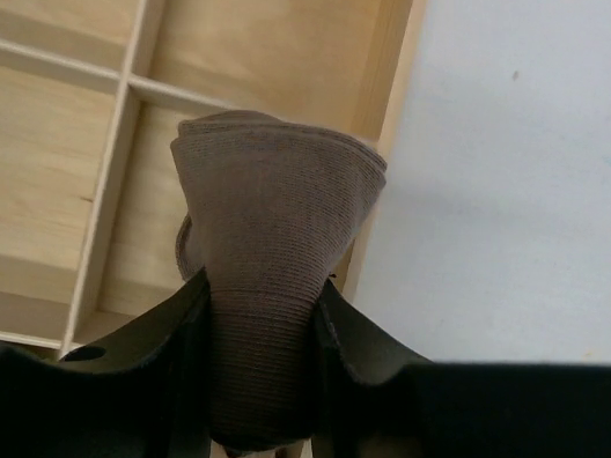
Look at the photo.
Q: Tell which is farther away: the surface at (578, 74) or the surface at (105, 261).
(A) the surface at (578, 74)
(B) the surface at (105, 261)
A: (A)
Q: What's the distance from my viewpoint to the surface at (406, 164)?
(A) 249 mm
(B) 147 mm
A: (A)
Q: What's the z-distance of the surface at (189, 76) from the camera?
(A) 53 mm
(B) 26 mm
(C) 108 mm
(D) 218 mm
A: (D)
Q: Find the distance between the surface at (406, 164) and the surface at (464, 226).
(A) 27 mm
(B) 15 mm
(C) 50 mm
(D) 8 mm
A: (C)
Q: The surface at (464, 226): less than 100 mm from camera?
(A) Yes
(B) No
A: (B)
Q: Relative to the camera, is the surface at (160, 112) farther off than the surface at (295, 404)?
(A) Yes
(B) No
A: (A)
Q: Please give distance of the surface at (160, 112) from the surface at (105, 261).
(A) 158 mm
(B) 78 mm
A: (B)
